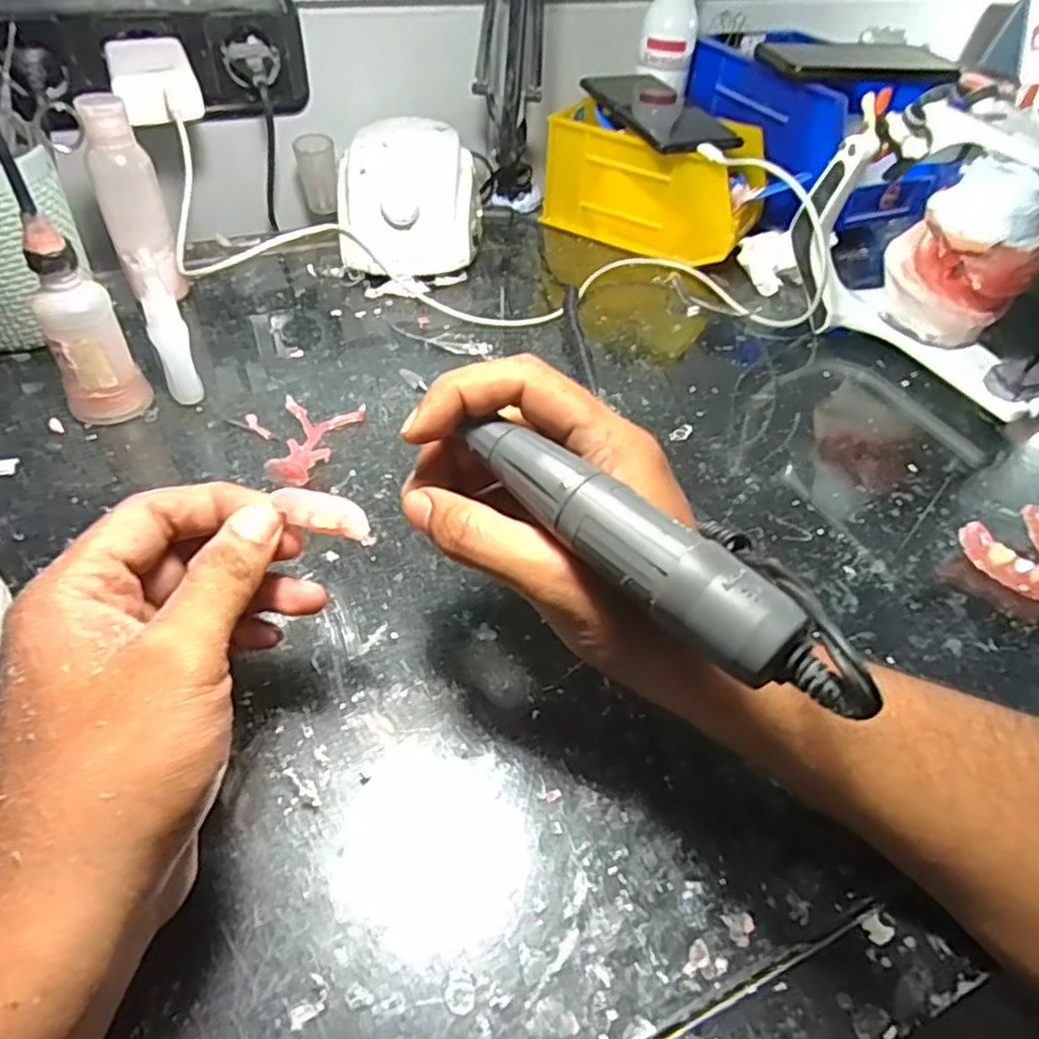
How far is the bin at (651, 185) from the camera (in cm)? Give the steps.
Edge pixels: (547, 117), (755, 224)
Real span ≈ 19.8 cm
Span in pixels = √((755 - 547)² + (224 - 117)²) = 234 px
Focal length ≈ 700 px
Distance from the camera = focal length · real span / span in pixels = 700 · 19.8 / 234 = 59.2 cm
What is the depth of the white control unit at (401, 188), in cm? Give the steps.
Edge pixels: (412, 116), (412, 278)
Real span ≈ 12.7 cm
Span in pixels = 278 - 116 = 162 px
Distance from the camera = focal length · real span / span in pixels = 700 · 12.7 / 162 = 54.9 cm
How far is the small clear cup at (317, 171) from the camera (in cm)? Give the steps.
Edge pixels: (310, 133), (326, 219)
Real span ≈ 7.1 cm
Span in pixels = √((326 - 310)² + (219 - 133)²) = 87 px
Distance from the camera = focal length · real span / span in pixels = 700 · 7.1 / 87 = 57.1 cm
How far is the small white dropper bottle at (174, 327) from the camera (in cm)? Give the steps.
Edge pixels: (137, 253), (196, 406)
Real span ≈ 9.2 cm
Span in pixels = √((196 - 137)² + (406 - 253)²) = 164 px
Distance from the camera = focal length · real span / span in pixels = 700 · 9.2 / 164 = 39.3 cm
